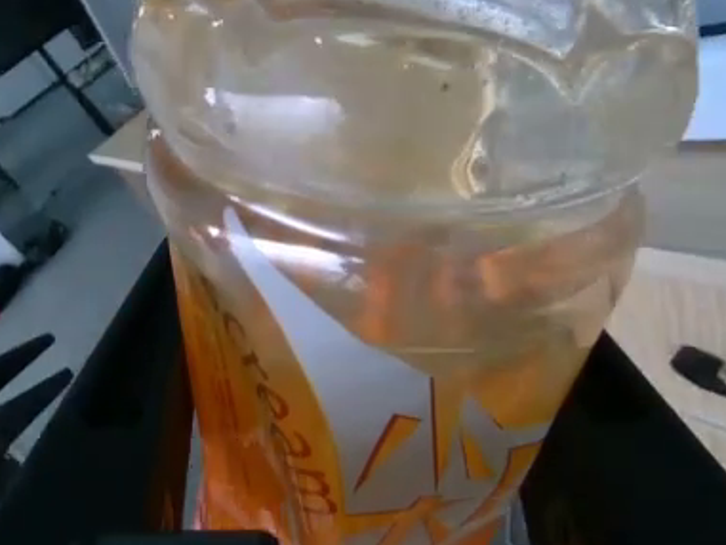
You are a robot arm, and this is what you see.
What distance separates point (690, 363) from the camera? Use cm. 35.9 centimetres
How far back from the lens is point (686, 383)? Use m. 0.391 metres
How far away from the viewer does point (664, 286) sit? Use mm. 332 millimetres
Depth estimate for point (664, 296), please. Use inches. 13.3 inches
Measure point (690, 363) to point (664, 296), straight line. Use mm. 48 millimetres
